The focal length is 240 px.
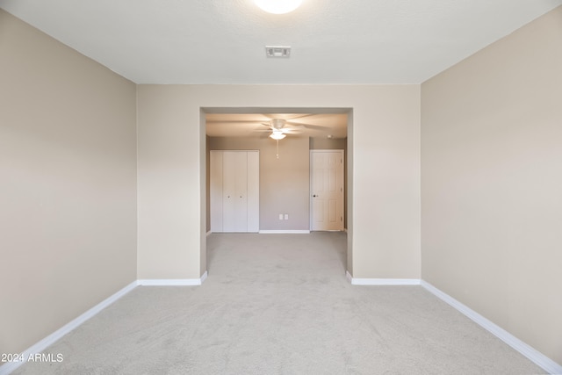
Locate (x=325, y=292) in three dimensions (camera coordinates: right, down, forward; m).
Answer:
(0.51, 1.21, 2.76)

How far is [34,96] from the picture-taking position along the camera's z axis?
177 centimetres

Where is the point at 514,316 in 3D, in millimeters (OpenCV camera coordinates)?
(1801, 997, 1838)

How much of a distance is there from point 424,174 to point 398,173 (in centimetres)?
29

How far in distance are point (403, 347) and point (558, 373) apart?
912mm

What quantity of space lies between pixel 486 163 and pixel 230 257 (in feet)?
11.7

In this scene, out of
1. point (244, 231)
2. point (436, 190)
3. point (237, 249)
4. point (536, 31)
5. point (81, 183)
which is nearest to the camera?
point (536, 31)

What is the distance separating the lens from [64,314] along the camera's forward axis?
2.00m

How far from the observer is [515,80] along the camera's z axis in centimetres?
184

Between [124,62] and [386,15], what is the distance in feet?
7.86

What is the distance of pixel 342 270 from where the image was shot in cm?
339

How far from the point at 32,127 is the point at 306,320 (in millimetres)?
2679

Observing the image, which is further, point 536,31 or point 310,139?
point 310,139

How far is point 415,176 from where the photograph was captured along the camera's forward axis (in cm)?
294

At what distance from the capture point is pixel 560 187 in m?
1.56

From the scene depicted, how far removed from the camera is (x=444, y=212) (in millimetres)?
2566

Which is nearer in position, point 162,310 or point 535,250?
point 535,250

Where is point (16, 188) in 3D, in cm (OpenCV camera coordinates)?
(-184, 1, 166)

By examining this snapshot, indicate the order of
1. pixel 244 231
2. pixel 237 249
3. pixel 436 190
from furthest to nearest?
1. pixel 244 231
2. pixel 237 249
3. pixel 436 190

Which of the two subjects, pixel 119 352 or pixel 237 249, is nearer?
pixel 119 352

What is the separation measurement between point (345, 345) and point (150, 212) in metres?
2.55

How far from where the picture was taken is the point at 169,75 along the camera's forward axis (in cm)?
267

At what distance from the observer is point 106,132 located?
246 centimetres
